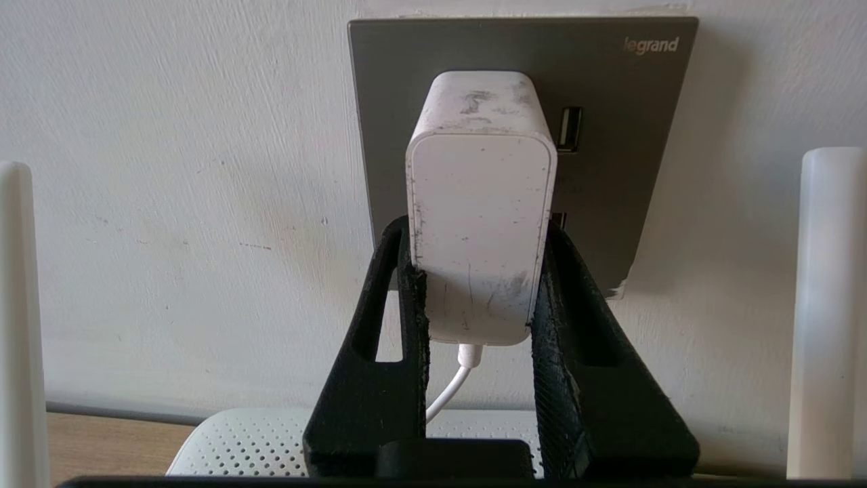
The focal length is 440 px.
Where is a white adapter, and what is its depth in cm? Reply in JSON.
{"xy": [481, 196], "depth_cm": 9.7}
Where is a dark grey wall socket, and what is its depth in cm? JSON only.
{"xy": [630, 135], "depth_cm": 12.9}
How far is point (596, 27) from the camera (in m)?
0.114
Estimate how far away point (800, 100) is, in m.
0.125
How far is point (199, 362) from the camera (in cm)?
22.7
